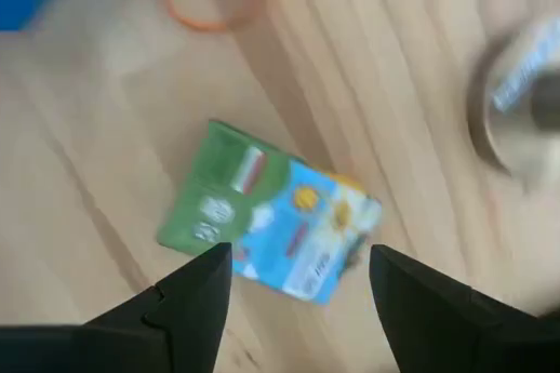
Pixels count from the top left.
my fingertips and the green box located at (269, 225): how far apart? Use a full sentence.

The green box located at (269, 225) is located 82 mm from the end effector's fingertips.

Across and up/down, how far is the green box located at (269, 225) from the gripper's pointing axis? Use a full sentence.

Aligning the claw with the green box located at (269, 225) in the gripper frame takes 14 mm left and 26 mm down.

